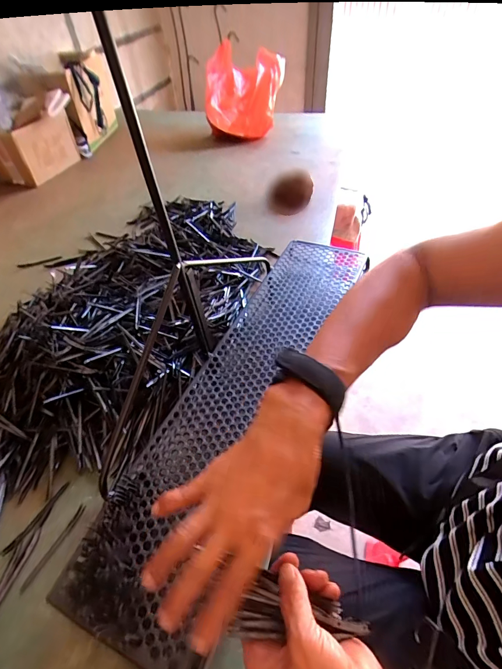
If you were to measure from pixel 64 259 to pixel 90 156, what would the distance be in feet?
1.644

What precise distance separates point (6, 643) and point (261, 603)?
28.6 cm

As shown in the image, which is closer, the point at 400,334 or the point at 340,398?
the point at 340,398

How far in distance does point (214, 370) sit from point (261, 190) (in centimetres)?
61.3

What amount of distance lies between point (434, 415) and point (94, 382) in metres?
0.950

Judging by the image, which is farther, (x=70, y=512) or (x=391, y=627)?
(x=70, y=512)

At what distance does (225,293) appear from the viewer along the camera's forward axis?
68.5cm

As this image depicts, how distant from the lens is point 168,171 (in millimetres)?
1025

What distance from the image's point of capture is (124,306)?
22.20 inches

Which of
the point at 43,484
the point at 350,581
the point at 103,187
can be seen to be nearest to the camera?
the point at 350,581

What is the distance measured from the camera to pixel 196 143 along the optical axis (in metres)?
1.166

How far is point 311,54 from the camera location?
1.055 meters

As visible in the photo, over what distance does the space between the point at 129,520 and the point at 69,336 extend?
26.7 cm

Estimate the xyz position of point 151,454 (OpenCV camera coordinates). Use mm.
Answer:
(-109, 132, 401)

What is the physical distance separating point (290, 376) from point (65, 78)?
1143 mm

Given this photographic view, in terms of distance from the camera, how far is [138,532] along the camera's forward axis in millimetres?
353

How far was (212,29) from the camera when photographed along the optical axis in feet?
4.292

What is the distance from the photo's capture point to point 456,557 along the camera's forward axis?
36.8 cm

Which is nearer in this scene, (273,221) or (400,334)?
(400,334)

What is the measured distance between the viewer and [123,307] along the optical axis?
22.08 inches

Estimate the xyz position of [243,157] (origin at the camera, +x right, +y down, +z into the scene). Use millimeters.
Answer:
(-21, -504, 1039)

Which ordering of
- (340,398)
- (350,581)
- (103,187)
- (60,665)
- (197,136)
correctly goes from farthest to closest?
(197,136), (103,187), (350,581), (60,665), (340,398)

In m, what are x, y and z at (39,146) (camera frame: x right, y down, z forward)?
(-0.579, -0.515, 1.000)
